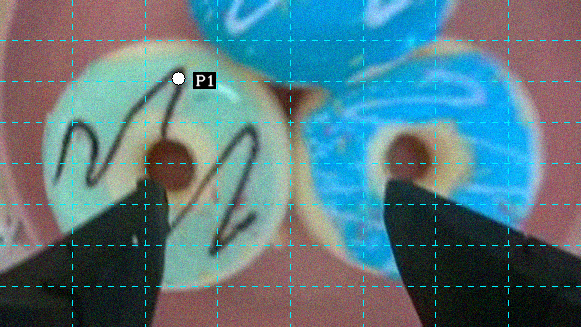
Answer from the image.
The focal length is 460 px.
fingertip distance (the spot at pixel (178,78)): 4.8 centimetres
